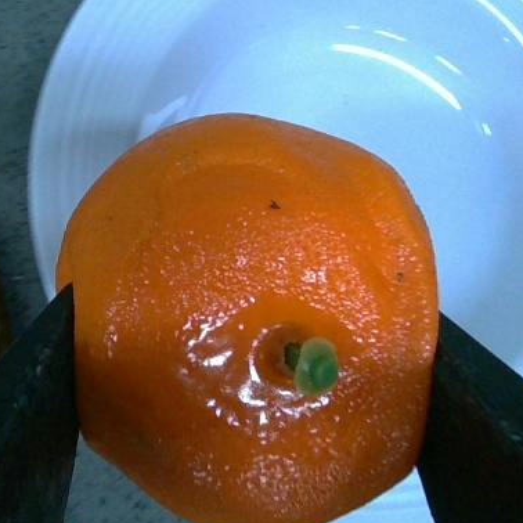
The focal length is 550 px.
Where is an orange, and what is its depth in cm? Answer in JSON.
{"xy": [242, 238], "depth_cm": 8.0}
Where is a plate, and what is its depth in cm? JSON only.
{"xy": [371, 10], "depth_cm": 20.6}
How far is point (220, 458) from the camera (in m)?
0.08
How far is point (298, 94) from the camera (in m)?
0.21
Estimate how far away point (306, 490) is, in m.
0.08
